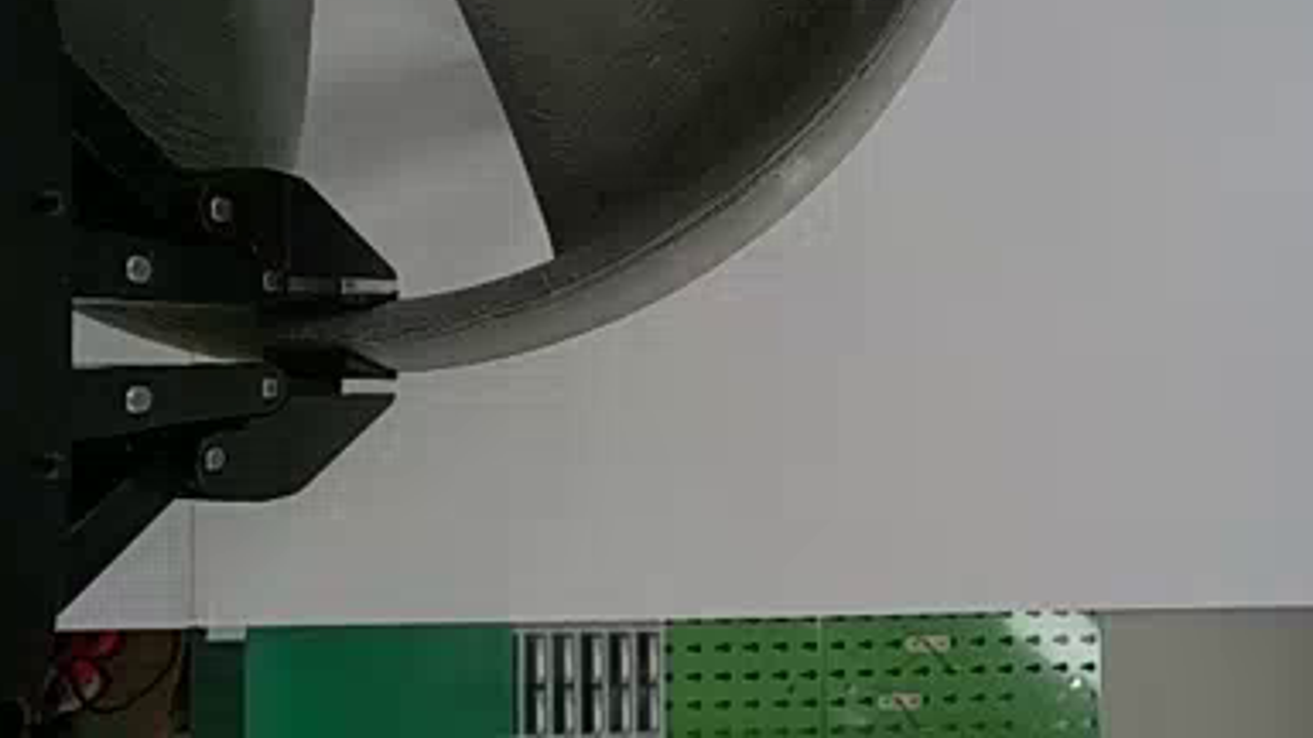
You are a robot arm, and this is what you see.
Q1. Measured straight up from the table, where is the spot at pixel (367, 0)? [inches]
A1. 0.0 in

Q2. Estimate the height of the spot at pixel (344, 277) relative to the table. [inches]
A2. 10.1 in

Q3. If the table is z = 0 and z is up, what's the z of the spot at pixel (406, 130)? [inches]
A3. 0.0 in

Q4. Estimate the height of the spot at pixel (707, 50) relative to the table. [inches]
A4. 9.5 in

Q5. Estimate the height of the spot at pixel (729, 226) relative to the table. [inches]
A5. 10.3 in

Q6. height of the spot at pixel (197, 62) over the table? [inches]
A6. 9.3 in

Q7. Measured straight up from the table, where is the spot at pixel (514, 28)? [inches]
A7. 9.5 in

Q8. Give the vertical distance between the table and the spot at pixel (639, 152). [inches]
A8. 9.5 in

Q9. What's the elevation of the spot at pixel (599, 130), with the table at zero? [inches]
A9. 9.5 in

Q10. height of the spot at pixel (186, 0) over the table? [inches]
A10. 9.3 in

